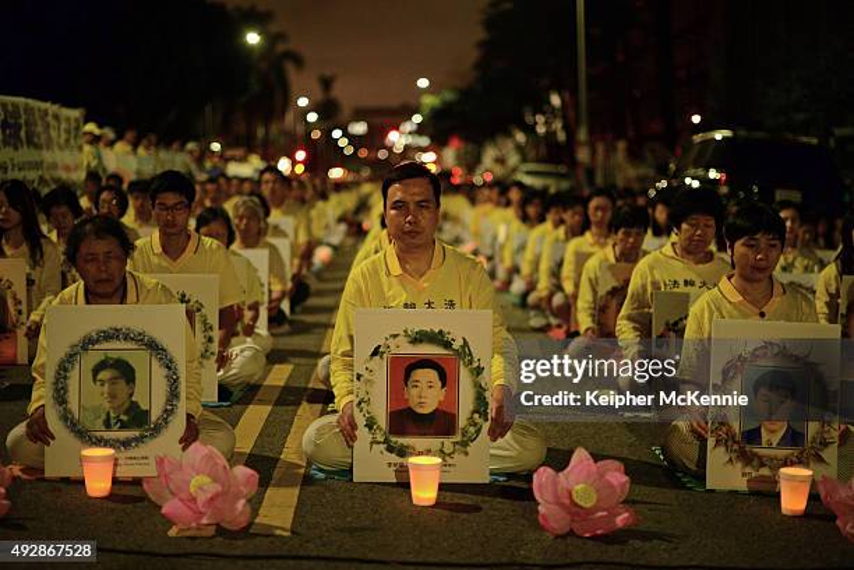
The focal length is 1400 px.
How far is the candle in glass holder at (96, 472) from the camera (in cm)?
706.2
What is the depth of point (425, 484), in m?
7.02
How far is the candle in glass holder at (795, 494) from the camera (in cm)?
696.9
